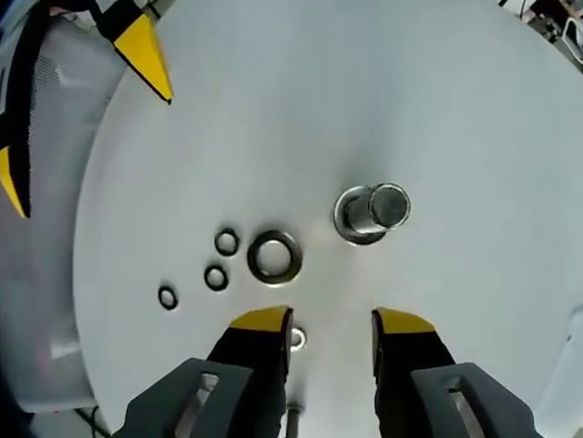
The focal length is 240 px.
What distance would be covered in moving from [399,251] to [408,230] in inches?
0.58

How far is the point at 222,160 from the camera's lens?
0.158 metres

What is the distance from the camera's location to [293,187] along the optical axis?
0.152 metres

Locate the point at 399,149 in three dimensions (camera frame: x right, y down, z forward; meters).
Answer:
(0.072, -0.047, 0.148)

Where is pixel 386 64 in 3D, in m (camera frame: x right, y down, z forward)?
(0.073, -0.123, 0.153)

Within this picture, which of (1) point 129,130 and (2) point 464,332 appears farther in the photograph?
(1) point 129,130

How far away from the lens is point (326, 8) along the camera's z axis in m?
0.162

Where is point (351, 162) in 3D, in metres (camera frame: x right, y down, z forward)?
(0.038, -0.036, 0.150)

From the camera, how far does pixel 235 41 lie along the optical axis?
16.7cm

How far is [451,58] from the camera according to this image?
14.9 centimetres

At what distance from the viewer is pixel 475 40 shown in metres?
0.148

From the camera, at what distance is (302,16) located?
6.43 inches

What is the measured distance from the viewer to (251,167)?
0.511ft

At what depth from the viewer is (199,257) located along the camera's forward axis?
0.507ft

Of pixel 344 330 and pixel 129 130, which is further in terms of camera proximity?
pixel 129 130

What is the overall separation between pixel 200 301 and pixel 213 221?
5.6 centimetres

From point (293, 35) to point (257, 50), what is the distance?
3.3 cm

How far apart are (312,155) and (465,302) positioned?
15.4 centimetres

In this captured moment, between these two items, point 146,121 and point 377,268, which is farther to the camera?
point 146,121

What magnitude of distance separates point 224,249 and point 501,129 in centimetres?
24.5

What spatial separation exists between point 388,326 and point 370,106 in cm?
14.2
